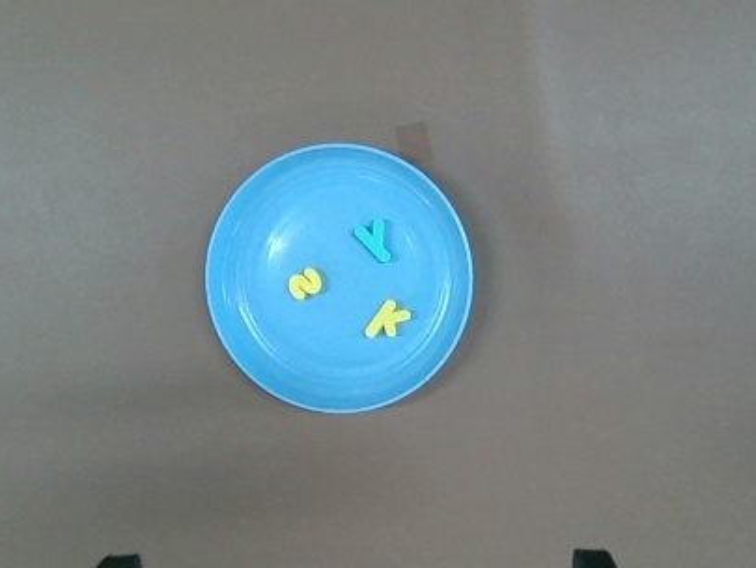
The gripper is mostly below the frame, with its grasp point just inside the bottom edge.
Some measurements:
required lateral move for the blue plate located at (x=292, y=219) ... left
the blue plate located at (x=292, y=219) up/down from approach axis (gripper frame) ... up by 8.3 cm
